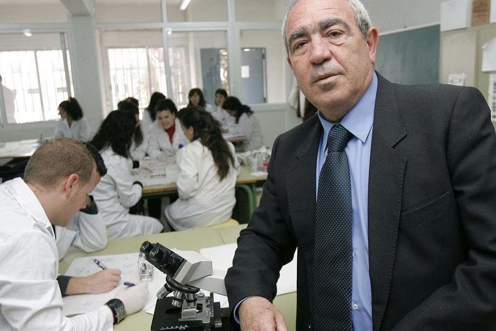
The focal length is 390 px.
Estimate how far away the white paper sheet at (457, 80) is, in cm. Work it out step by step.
Opposite edges: (447, 79), (465, 79)
Actual span: about 14.5 cm
Apparent span = 465 - 447 = 18 px
Distance = focal length * actual span / apparent span = 390 * 14.5 / 18 = 314.2 cm
